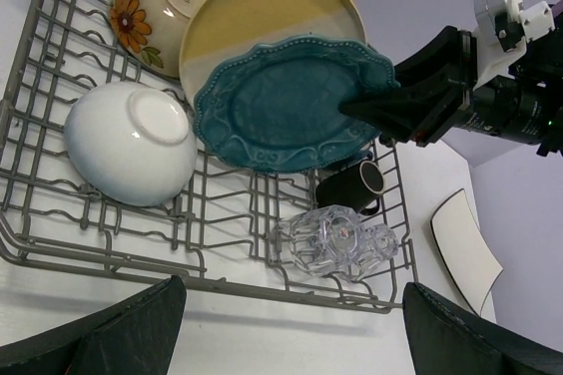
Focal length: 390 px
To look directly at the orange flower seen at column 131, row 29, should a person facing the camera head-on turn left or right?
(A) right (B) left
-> A
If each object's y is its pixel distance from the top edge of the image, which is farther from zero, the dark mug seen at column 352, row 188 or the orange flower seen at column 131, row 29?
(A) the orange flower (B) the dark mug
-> B
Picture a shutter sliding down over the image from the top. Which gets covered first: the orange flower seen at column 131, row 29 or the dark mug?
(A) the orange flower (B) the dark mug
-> A
